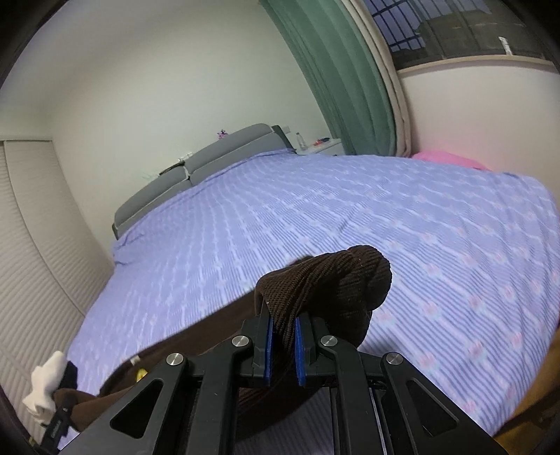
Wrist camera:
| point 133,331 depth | 43.2 cm |
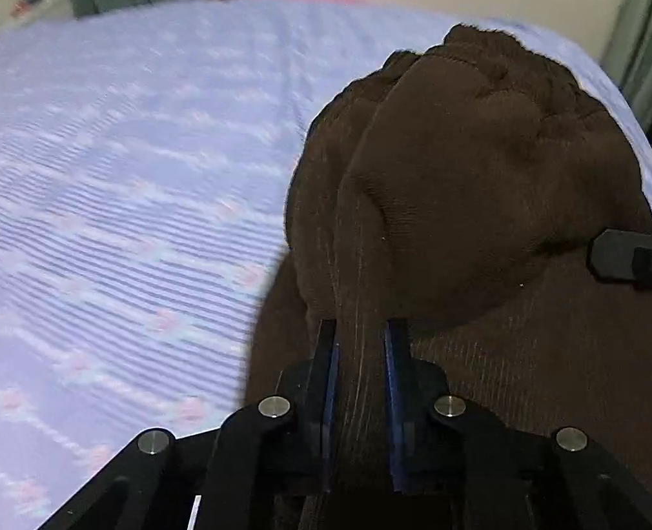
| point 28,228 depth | 31.7 cm |
